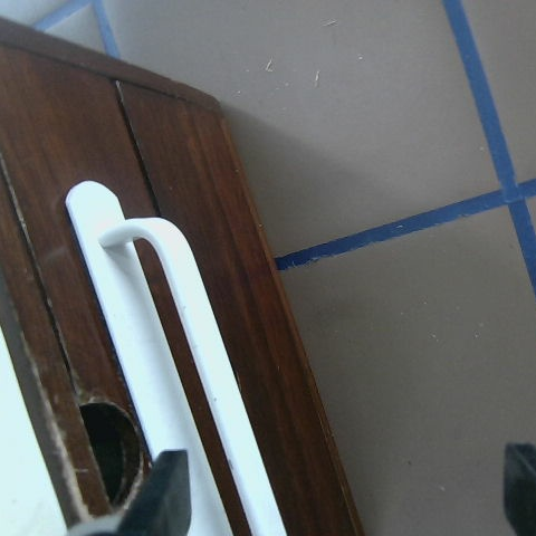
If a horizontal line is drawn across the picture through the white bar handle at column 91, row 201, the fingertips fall below it.
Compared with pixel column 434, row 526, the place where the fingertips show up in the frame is higher.
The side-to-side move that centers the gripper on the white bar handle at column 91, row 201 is 9.8 cm left.
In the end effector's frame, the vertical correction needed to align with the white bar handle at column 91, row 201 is 8.1 cm up.
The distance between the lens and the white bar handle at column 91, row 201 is 20.7 cm.
